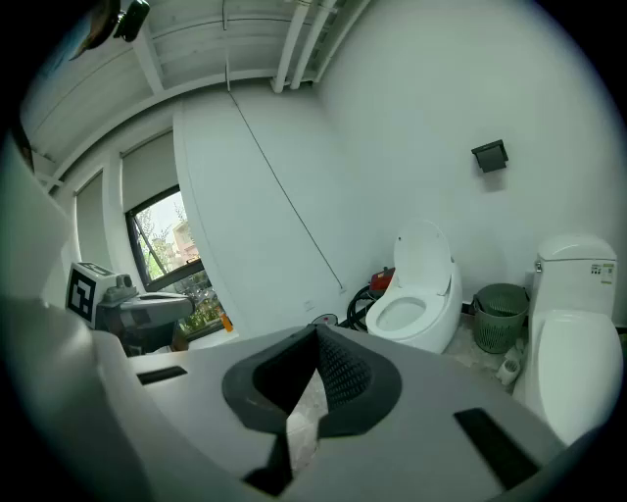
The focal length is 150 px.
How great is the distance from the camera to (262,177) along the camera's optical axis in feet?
3.597

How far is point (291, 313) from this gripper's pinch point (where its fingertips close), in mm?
1197

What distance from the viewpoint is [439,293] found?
64.7cm

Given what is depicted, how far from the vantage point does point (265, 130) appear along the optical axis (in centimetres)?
108.4

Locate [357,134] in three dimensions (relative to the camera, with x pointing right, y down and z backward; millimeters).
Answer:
(399, -1111, -1162)

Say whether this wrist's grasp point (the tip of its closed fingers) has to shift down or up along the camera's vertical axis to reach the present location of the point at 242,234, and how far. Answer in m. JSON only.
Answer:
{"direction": "up", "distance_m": 0.183}

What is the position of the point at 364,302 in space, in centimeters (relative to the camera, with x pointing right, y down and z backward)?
(50.0, 50.7, -140.2)

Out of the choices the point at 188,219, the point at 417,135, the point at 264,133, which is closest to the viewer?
the point at 417,135

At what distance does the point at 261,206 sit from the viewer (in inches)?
43.37

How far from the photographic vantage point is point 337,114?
1.214 metres

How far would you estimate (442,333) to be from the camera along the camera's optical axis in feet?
1.822

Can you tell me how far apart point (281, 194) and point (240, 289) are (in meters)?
0.826

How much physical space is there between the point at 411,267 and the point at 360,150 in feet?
3.788

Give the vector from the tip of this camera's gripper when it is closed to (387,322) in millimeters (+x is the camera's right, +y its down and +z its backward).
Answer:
(452, 378, -703)

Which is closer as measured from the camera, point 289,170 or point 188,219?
point 188,219

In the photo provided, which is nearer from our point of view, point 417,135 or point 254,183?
point 417,135

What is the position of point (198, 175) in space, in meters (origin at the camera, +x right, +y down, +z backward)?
(-0.918, -0.606, -0.911)

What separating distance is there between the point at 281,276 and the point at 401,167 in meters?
1.281

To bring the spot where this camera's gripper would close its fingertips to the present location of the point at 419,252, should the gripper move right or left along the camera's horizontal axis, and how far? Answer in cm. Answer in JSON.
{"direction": "right", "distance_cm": 62.7}

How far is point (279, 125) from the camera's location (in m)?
1.129

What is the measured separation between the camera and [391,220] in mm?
1271

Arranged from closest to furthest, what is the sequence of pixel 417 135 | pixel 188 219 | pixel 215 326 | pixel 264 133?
pixel 417 135, pixel 188 219, pixel 264 133, pixel 215 326

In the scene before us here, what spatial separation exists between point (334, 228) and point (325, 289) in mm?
558

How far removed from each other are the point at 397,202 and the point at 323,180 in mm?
683

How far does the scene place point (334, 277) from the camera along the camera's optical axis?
4.399ft

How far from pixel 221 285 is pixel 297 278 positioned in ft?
1.955

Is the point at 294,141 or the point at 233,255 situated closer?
the point at 233,255
